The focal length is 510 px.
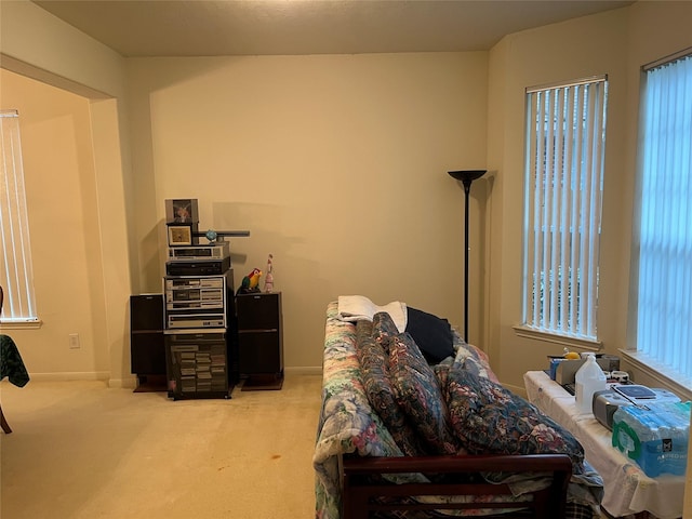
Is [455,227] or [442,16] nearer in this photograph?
[442,16]

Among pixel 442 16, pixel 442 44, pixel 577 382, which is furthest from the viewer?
pixel 442 44

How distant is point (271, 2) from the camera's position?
2.89m

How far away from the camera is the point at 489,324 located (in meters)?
4.04

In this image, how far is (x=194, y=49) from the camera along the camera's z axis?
12.4 ft

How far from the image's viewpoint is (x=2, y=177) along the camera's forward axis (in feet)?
13.3

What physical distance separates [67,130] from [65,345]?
5.72 ft

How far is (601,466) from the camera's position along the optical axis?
2.01 m

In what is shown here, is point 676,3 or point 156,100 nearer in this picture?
point 676,3

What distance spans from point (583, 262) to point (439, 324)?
3.71 feet

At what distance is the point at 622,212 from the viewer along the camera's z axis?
3.16m

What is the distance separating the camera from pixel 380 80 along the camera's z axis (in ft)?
13.1

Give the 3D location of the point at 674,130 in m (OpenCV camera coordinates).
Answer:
(1.76, -0.69, 2.71)

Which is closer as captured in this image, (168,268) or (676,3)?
(676,3)

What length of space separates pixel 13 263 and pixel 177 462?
246 cm

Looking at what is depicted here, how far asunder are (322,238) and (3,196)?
2.60m

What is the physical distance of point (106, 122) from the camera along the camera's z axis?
12.5 ft

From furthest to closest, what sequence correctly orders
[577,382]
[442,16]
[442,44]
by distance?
1. [442,44]
2. [442,16]
3. [577,382]

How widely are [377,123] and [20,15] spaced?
2413 millimetres

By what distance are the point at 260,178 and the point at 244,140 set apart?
1.08 ft

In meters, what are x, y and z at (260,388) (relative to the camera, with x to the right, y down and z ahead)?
(-0.66, 1.00, 3.89)

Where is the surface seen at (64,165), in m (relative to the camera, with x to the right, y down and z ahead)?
(-2.24, -0.74, 4.01)

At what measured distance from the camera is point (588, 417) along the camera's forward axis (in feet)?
7.37
